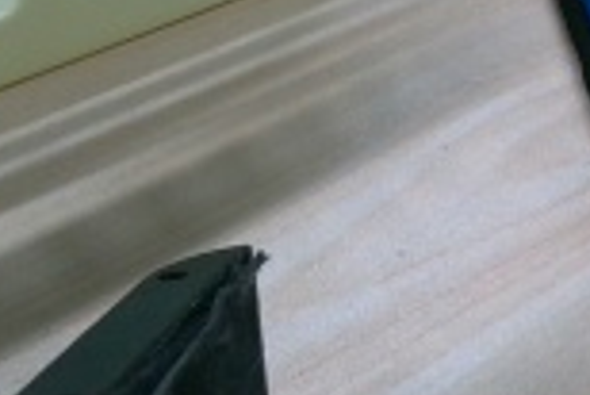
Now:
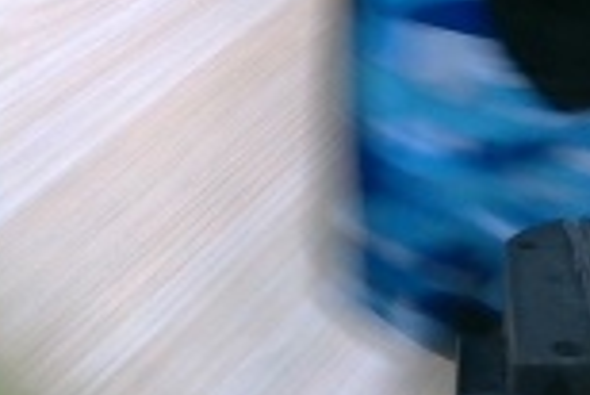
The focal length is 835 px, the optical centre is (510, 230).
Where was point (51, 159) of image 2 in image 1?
out of view
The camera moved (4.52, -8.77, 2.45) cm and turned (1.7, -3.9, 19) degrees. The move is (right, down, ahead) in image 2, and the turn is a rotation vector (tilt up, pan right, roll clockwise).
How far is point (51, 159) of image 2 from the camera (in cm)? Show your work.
Match in image 1: out of view, so can't triangulate
Estimated depth: about 20.2 cm
